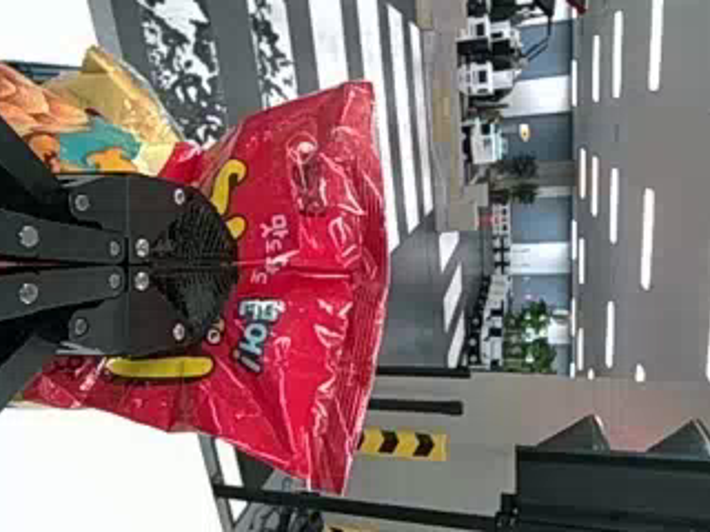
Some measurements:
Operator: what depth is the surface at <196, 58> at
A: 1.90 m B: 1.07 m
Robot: A
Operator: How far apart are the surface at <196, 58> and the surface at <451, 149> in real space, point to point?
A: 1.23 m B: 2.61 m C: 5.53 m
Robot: C
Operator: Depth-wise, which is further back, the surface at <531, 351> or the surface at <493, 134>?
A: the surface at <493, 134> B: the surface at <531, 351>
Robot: B
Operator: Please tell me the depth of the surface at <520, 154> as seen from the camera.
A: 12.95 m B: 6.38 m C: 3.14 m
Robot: A
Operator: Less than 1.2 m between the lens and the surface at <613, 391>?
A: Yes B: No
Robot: B
